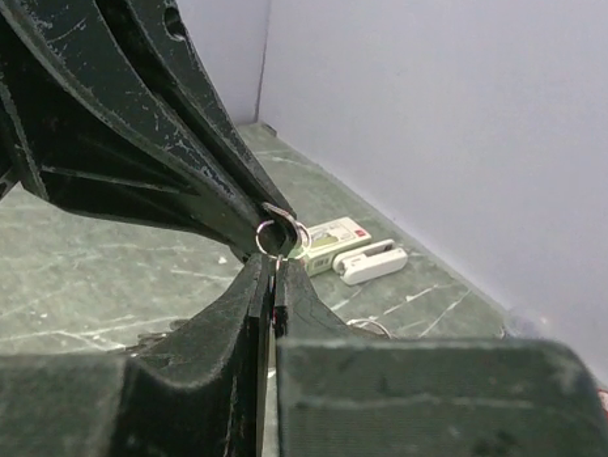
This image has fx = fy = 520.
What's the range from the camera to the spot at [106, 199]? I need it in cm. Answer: 17.2
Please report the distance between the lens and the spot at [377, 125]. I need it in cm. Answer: 80.8
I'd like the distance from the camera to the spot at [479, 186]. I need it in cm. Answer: 69.9
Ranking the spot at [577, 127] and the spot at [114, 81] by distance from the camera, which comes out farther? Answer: spot at [577, 127]
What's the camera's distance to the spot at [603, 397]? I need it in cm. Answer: 51.3
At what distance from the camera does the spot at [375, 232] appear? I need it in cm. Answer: 79.5
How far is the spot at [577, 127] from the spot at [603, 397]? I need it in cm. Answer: 28.7
